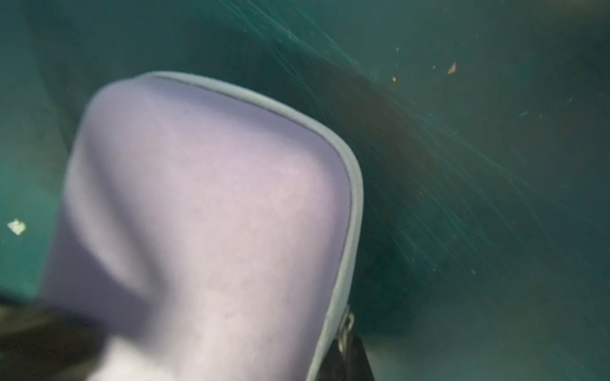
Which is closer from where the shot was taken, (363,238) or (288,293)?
(288,293)

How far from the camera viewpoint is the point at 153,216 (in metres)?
0.080

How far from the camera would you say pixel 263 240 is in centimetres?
7.7

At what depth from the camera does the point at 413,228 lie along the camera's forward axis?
0.102m

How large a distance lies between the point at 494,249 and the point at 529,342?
36 mm

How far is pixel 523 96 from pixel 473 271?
0.198 ft

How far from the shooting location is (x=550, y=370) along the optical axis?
96 mm

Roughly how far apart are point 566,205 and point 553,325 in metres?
0.042

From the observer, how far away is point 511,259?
9.6cm

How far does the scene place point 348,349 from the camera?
88mm

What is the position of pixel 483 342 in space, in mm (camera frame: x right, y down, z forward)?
(67, 53, 100)

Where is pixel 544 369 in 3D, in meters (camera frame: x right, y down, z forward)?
(0.090, 0.062, 0.096)

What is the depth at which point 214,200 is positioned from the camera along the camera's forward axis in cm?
7.8

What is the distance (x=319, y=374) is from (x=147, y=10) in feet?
0.434

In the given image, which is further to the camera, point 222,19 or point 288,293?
point 222,19

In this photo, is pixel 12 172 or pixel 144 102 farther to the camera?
pixel 12 172

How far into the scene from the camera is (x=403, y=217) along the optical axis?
0.103 meters
